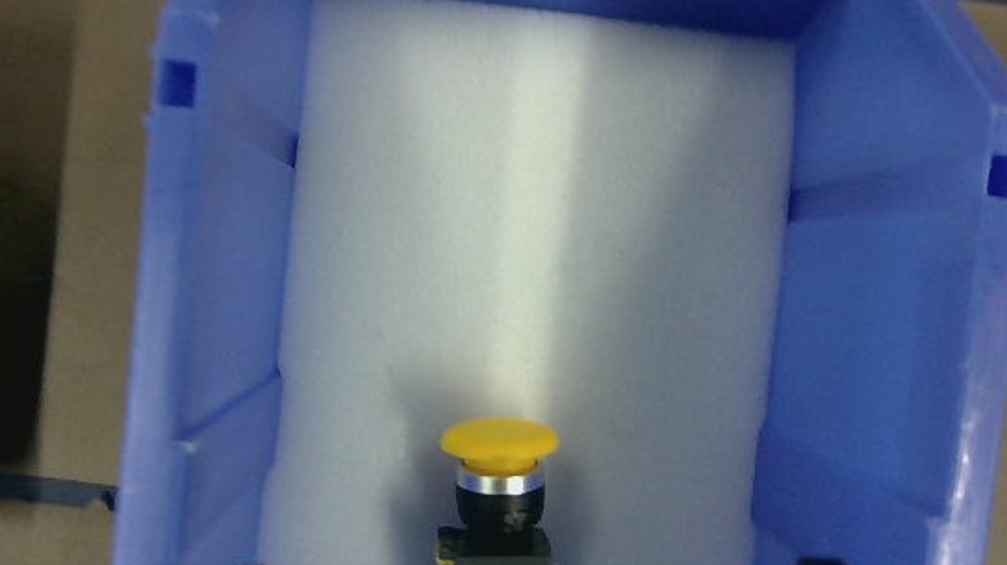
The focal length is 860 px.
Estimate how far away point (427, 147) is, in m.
0.307
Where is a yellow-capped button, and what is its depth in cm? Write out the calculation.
Pixel: (494, 447)
Edges: (442, 446), (559, 446)
Apparent size = 559 - 442 = 117 px
Real size ≈ 3.8 cm
Depth = focal length * real size / apparent size = 860 * 3.8 / 117 = 27.9 cm
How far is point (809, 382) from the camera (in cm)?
28.4
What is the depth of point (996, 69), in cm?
21.5
